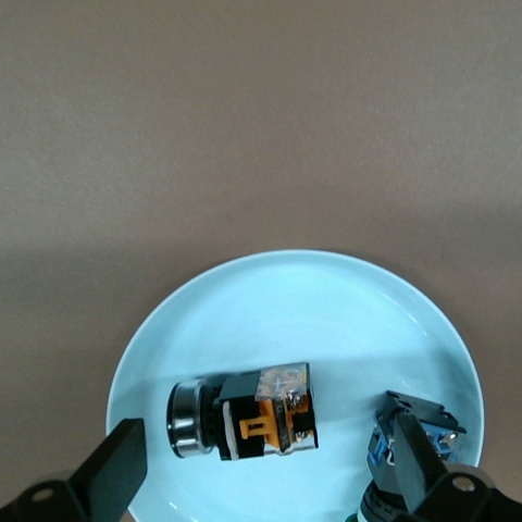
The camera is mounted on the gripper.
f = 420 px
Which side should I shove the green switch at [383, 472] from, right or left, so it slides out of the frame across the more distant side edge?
right
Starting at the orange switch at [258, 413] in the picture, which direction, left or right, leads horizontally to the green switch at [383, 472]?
right
